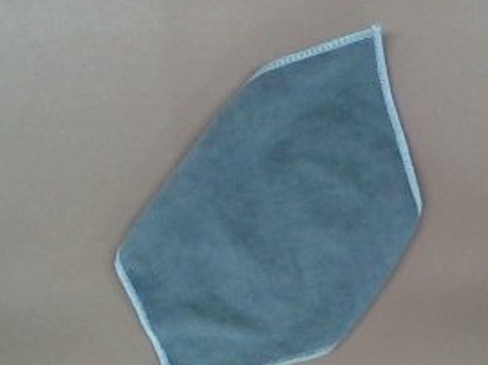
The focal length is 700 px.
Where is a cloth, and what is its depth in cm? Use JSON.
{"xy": [259, 257], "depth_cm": 54.9}
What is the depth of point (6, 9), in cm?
52.1
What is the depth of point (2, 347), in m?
0.564
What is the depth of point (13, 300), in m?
0.557
